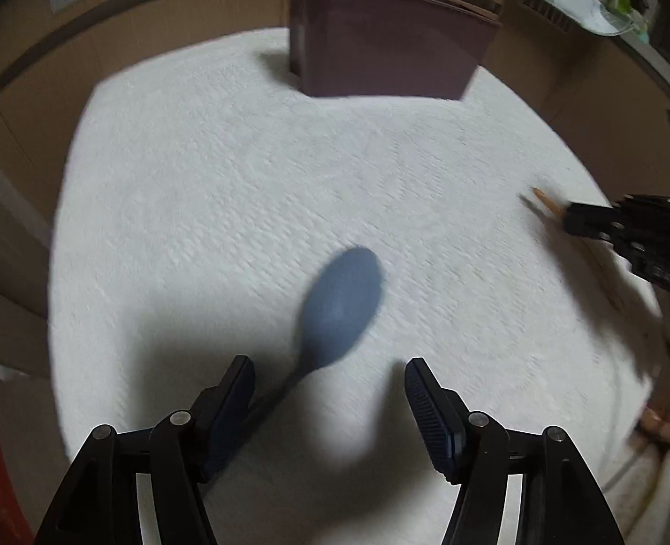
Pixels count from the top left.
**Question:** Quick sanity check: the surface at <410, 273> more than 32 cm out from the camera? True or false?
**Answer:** False.

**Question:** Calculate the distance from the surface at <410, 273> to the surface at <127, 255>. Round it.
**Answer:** Roughly 16 cm.

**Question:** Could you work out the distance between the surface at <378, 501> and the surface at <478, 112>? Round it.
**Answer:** Looks like 33 cm.

